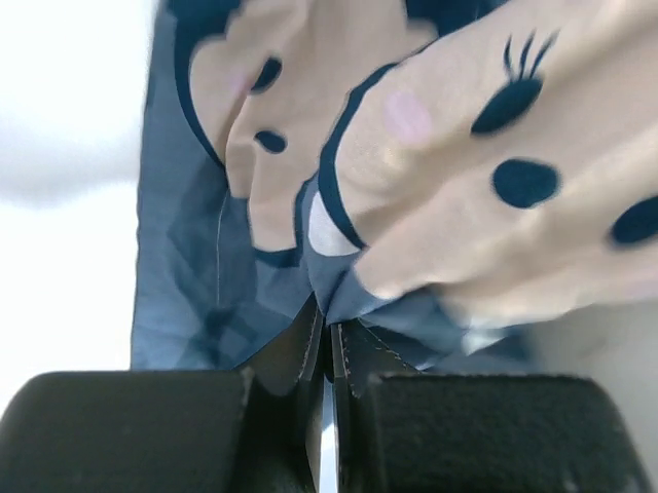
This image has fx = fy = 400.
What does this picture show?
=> A dark two-fingered gripper is pinching a blue and beige patterned cloth above a bright white surface.
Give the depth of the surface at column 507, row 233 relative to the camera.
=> Around 4.8 inches
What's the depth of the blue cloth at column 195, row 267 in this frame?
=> Around 7.3 inches
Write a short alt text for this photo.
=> A gripper holds a bunched-up piece of blue and beige fabric with dark spots.
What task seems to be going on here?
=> Picking up or folding cloth
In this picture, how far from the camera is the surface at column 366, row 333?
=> Around 4.0 inches
